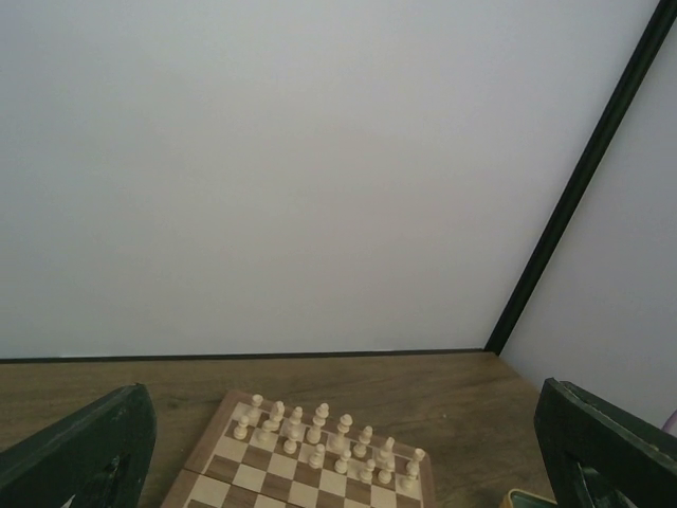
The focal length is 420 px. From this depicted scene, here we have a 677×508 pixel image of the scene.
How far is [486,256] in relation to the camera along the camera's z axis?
2.931ft

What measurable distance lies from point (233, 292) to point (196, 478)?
292mm

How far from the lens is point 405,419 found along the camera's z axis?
659 millimetres

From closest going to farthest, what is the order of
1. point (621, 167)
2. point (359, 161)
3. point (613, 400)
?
point (359, 161) < point (613, 400) < point (621, 167)

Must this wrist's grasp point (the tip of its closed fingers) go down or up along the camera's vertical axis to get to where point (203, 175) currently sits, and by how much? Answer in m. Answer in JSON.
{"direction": "up", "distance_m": 0.146}

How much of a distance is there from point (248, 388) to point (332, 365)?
0.17 m

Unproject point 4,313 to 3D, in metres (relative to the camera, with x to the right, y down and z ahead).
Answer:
(-0.433, 0.072, 0.524)

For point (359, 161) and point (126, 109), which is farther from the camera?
point (359, 161)

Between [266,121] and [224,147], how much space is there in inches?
2.62

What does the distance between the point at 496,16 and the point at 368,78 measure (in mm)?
243

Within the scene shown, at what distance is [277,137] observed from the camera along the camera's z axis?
58.1cm

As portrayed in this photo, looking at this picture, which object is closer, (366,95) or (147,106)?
(147,106)

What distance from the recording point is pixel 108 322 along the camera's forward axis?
0.59 m

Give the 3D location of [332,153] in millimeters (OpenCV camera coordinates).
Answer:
(-15, -157, 629)

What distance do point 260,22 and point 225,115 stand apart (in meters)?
0.12

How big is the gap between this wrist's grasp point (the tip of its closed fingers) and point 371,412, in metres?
0.59

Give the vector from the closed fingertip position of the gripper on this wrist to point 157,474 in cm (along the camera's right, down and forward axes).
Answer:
(-20.1, 20.0, 34.9)

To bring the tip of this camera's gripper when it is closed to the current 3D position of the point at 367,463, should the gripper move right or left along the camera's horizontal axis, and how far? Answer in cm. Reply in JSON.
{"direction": "right", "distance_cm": 3.0}

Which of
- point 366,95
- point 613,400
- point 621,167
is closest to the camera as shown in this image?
point 366,95

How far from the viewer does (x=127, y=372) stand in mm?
568

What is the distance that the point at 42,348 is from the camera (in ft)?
1.85

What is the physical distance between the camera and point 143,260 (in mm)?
574

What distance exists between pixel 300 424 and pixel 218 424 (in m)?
0.11

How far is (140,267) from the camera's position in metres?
0.57

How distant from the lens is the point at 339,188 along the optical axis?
25.99 inches

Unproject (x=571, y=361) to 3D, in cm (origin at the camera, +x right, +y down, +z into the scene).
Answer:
(49.0, 22.2, 87.9)

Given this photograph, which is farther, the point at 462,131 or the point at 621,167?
the point at 621,167
